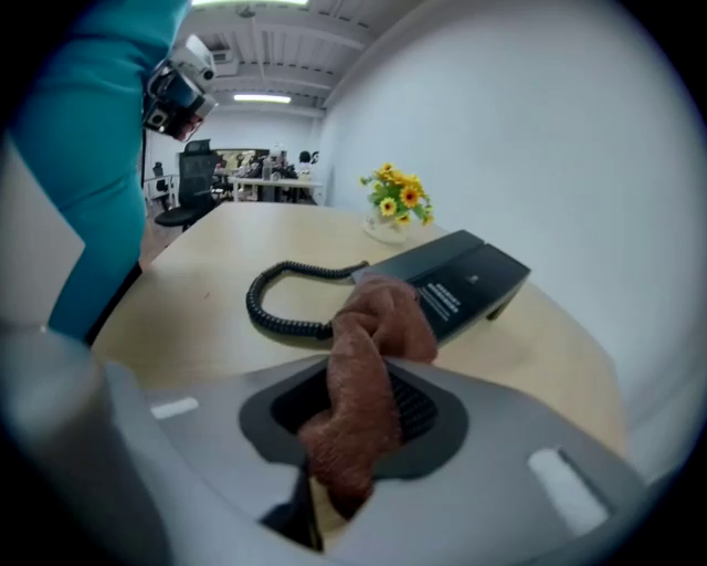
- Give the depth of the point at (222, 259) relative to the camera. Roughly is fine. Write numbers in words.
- two hundred eleven millimetres
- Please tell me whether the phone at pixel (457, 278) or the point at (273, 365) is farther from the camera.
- the phone at pixel (457, 278)
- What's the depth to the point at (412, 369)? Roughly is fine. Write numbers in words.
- eighty-four millimetres
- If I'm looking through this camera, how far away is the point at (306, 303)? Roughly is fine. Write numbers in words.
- one hundred seventy-four millimetres
